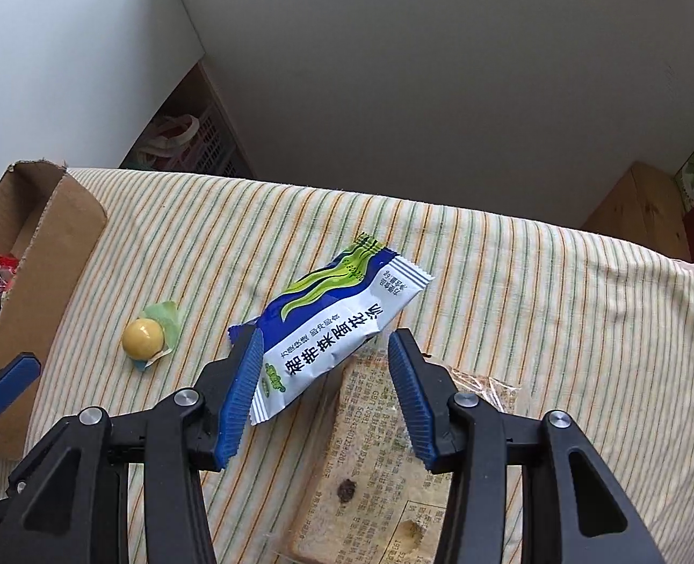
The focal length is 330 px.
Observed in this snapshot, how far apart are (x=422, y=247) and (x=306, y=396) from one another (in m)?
0.106

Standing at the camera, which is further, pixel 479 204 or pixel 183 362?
pixel 479 204

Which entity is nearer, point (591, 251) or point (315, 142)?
point (591, 251)

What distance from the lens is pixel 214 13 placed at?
0.426 m

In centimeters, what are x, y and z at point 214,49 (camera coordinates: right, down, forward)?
(-26.5, -47.2, 51.3)

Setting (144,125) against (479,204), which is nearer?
(144,125)

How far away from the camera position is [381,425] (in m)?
0.129

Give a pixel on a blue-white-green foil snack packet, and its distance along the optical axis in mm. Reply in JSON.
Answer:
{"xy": [337, 336], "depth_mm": 140}

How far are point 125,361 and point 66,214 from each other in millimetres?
119

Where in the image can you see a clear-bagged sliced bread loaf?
(375,492)

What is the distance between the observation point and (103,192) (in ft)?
0.762

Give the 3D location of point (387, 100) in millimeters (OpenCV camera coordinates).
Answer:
(84, -351, 573)

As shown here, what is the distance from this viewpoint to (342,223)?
19.9 centimetres

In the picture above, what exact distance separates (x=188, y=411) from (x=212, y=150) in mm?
787

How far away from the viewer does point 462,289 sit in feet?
0.588

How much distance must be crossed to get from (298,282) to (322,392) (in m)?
0.060

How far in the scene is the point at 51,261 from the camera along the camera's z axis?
171mm

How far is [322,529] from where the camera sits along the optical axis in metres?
0.112

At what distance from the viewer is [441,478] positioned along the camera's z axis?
0.369 ft
